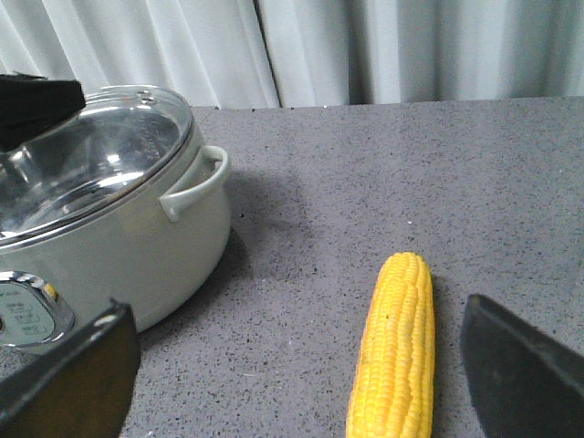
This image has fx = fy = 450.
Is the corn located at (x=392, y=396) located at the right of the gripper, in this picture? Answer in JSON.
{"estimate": true}
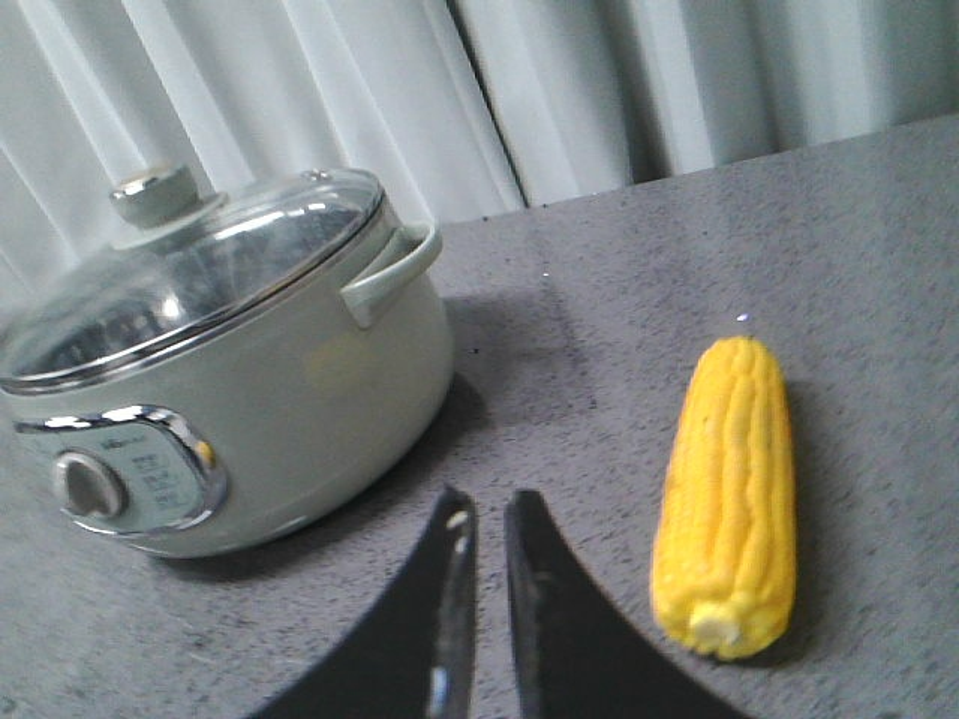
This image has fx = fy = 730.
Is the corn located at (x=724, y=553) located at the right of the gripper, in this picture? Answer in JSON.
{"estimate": true}
